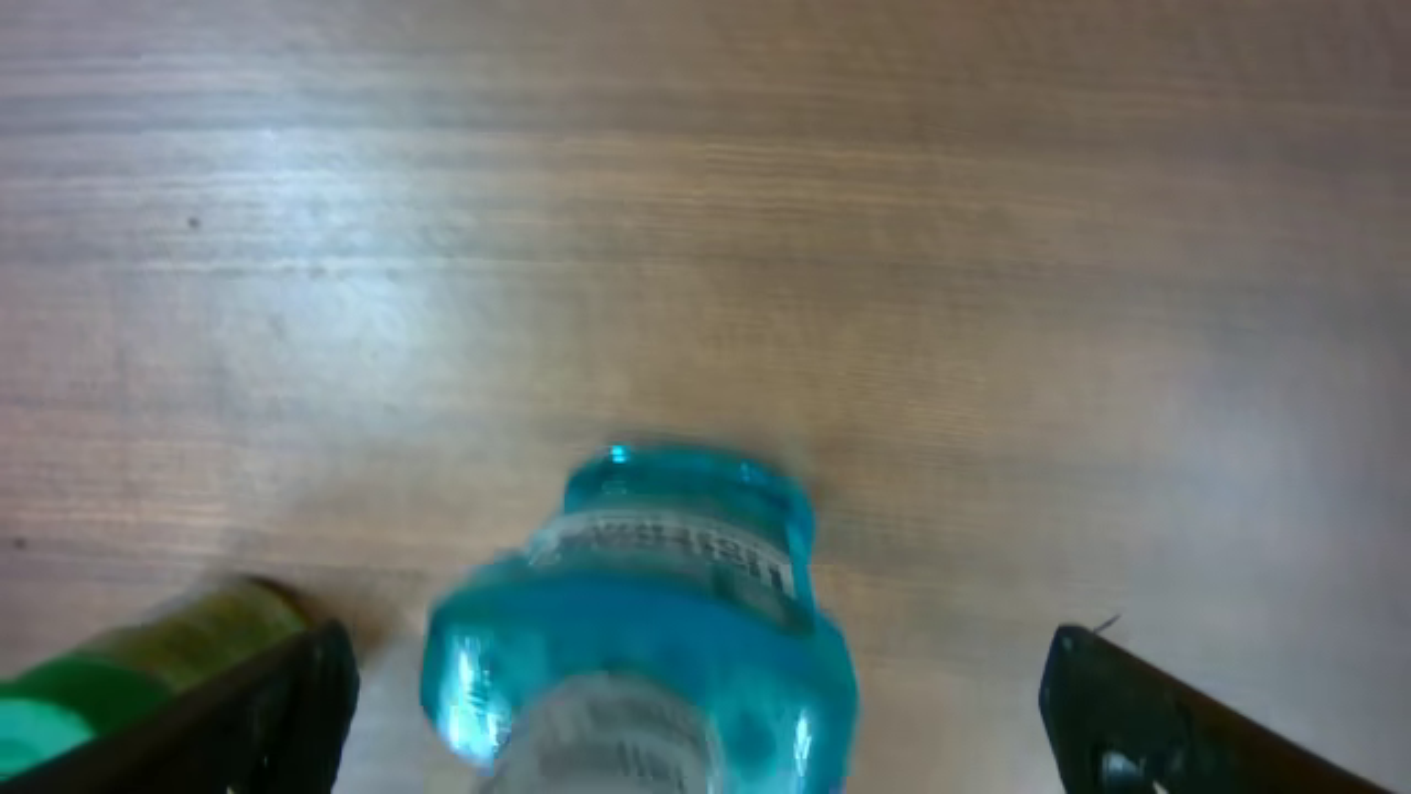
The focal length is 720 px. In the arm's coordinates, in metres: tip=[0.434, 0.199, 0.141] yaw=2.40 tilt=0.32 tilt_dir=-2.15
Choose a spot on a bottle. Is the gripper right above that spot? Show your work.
Bottle: pixel (640, 664)
Going straight down, the gripper lands at: (708, 574)
Gap right in the image: about -0.010 m
Gap up in the image: about -0.009 m
Image right, in the arm's axes = (cos(yaw), sin(yaw)) = (cos(2.40), sin(2.40)) = (-0.737, 0.675)
Image up, in the arm's axes = (-sin(yaw), cos(yaw)) = (-0.675, -0.737)
Move = gap right * image right + gap up * image up = -0.010 * (-0.737, 0.675) + (-0.009) * (-0.675, -0.737) = (0.013, 0.000) m
Target = tip + move = (0.434, 0.199) + (0.013, 0.000) = (0.447, 0.199) m
Length of the move = sqrt(0.013^2 + 0.000^2) = 0.013 m
Lined up (within 0.02 m)? 0.013 < 0.02, so yes
